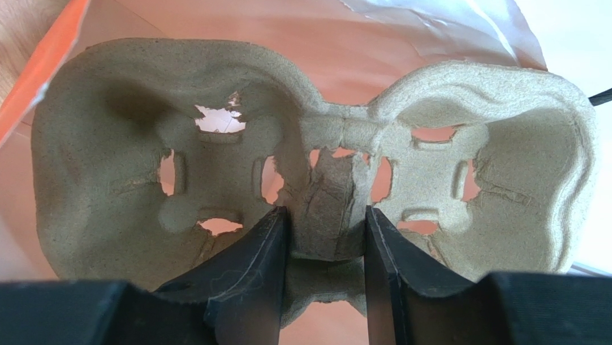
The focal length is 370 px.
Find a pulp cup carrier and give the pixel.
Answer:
(136, 138)

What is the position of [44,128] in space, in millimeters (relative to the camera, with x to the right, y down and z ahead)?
(-83, -14, 119)

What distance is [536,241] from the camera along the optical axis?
0.482 feet

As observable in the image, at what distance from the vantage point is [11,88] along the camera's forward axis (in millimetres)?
260

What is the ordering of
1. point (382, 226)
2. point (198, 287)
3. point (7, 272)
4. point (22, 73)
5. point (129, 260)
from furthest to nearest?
point (7, 272) → point (22, 73) → point (129, 260) → point (382, 226) → point (198, 287)

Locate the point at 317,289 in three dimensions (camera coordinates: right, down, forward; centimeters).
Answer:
(0.4, 4.2, 13.0)

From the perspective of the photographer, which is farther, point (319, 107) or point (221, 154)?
point (221, 154)

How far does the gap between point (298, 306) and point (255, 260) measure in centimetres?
4.9

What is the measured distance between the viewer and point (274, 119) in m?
0.141

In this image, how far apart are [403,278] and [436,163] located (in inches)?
3.92

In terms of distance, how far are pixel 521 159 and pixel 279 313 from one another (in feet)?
0.387

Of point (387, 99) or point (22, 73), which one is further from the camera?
point (22, 73)

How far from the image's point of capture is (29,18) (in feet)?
0.848

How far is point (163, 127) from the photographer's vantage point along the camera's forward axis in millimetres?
150

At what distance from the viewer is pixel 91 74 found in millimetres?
117

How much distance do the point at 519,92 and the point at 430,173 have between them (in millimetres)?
52

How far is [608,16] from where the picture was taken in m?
0.456

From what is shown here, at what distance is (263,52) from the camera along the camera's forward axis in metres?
0.113
